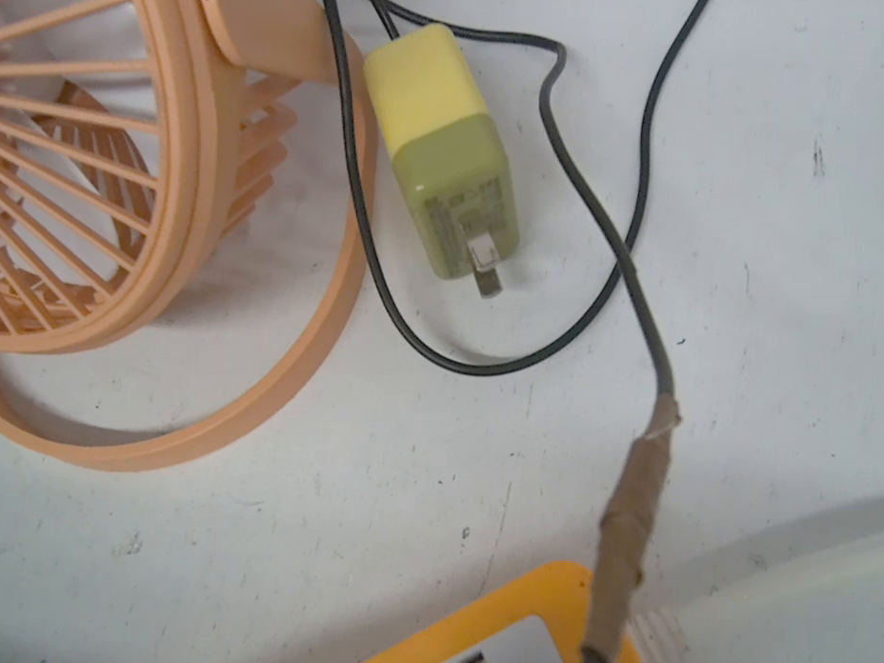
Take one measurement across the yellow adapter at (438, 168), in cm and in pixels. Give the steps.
Actual size ~ 2.6 cm
Opposite edges: (398, 183), (501, 145)
Size in pixels = sqrt((501 - 398)**2 + (183 - 145)**2) = 110 px
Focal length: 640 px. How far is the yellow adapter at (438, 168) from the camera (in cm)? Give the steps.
Distance from the camera = focal length * actual size / size in pixels = 640 * 2.6 / 110 = 15.1 cm
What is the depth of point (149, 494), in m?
0.184
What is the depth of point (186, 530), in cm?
18.0
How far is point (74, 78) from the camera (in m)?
0.120
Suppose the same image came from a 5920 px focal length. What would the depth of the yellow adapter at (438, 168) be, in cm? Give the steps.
Distance from the camera = focal length * actual size / size in pixels = 5920 * 2.6 / 110 = 139.9 cm
